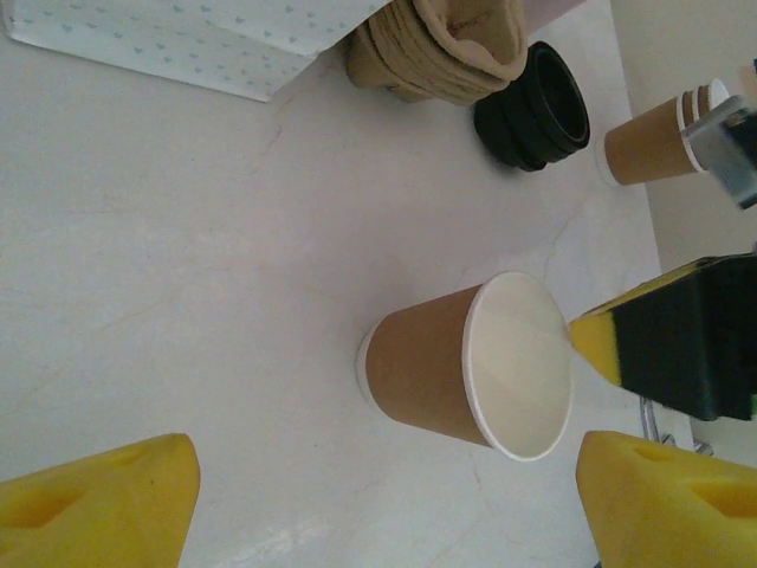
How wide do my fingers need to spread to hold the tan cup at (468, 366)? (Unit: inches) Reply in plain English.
About 4.2 inches across.
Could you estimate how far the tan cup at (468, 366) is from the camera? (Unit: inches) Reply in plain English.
The depth is 7.5 inches.
